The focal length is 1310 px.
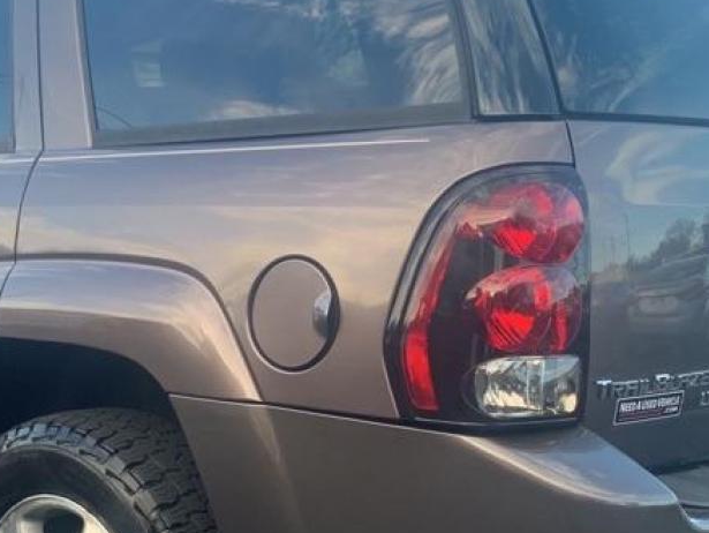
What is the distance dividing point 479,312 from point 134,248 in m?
0.69

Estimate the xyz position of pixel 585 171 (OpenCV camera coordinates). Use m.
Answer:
(0.36, -0.15, 2.16)

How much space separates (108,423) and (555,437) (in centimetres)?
88

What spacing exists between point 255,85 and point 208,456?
27.2 inches

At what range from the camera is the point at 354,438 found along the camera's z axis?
2.11m

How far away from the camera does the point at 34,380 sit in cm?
283

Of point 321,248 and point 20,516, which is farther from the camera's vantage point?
point 20,516

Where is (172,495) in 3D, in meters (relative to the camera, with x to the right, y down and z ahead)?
(-0.33, 0.42, 2.35)

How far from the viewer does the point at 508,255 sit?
207 cm

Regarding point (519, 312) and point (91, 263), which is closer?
point (519, 312)

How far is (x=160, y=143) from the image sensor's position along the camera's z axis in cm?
252

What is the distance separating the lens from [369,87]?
2.30 meters

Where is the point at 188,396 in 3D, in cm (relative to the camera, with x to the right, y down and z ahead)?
(-29, 23, 227)

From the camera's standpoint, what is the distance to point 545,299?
6.83 ft

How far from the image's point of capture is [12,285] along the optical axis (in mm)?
2561

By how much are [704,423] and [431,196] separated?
68 cm

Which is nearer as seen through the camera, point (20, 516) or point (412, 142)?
point (412, 142)

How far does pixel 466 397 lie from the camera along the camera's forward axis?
6.72 feet

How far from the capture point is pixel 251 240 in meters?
2.24

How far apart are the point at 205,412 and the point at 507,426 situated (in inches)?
21.0

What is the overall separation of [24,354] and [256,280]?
715 millimetres
